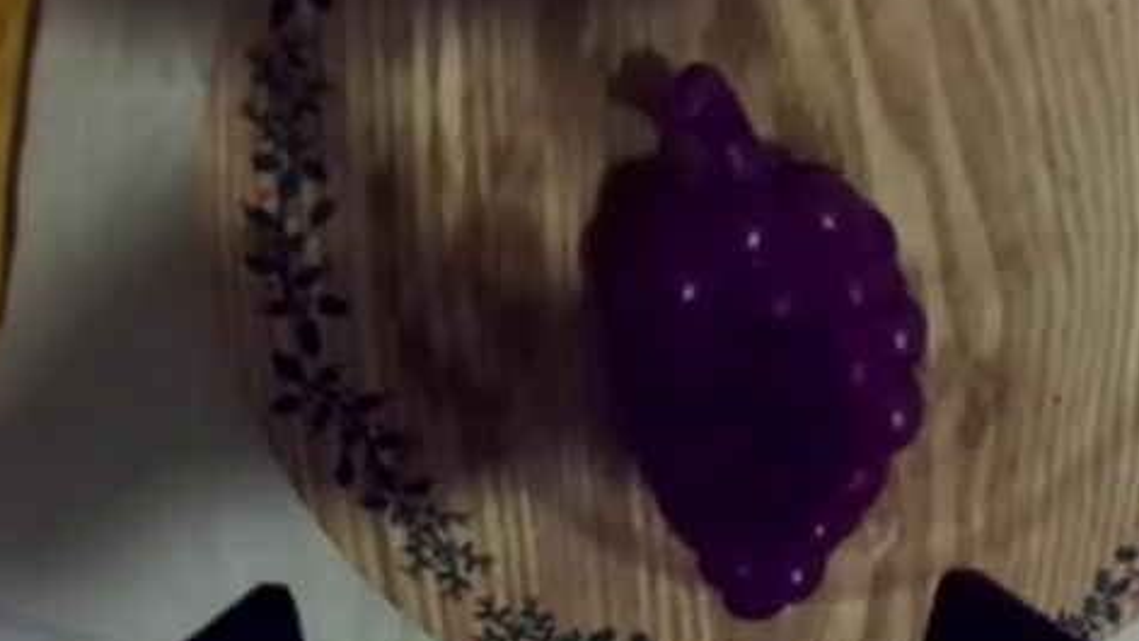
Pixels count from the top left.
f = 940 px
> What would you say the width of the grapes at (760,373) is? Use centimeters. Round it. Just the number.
9
